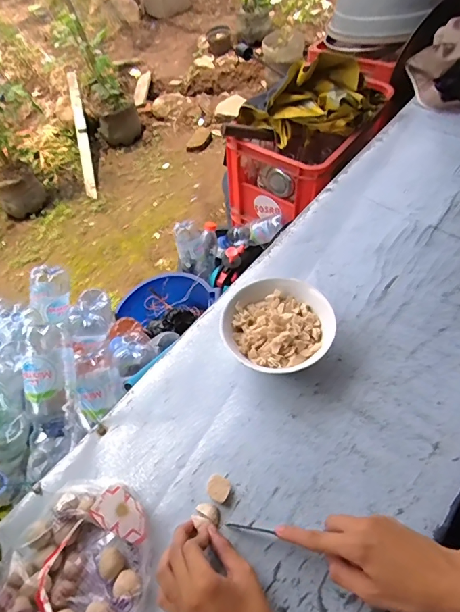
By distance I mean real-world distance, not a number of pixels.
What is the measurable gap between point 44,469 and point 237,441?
28.2 centimetres

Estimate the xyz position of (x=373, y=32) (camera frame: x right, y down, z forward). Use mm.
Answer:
(402, -771, 1179)

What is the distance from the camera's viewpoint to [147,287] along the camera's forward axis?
1.06 metres

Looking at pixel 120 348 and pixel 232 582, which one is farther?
pixel 120 348

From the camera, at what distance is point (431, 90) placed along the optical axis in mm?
896

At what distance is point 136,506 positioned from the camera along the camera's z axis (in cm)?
47.0

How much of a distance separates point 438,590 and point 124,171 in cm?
246.4

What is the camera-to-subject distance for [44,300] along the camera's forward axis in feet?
2.41

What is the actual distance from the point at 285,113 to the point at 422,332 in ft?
2.03

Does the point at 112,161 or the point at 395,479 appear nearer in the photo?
the point at 395,479

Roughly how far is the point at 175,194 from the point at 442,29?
1522 millimetres

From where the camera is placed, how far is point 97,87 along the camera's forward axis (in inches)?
92.55

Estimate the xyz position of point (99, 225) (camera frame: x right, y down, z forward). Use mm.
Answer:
(-677, -418, 2172)

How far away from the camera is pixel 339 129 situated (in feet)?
3.19

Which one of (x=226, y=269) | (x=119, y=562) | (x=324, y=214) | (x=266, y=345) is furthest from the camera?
(x=226, y=269)

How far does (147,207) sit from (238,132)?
1.28m

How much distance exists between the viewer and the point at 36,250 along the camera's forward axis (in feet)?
7.00

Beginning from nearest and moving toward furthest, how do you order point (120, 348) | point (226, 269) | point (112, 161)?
point (120, 348), point (226, 269), point (112, 161)

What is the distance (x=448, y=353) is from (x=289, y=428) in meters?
0.25

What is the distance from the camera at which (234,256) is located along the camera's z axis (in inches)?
42.58

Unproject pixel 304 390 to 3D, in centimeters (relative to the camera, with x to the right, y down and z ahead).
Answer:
(10.1, 11.4, 57.0)

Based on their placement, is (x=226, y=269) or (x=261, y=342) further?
(x=226, y=269)

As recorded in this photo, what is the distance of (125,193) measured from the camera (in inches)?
90.31
